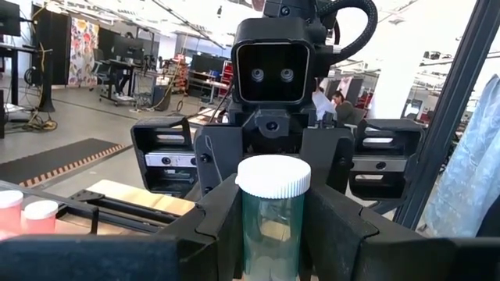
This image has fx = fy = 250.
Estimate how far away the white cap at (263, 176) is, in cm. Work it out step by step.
Actual size ≈ 2.6 cm
Edge pixels: (237, 176), (310, 176)
Apparent size = 310 - 237 = 73 px
Depth = focal length · actual size / apparent size = 250 · 2.6 / 73 = 8.9 cm
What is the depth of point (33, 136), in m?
3.035
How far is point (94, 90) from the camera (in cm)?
559.5
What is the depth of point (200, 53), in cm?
575.0
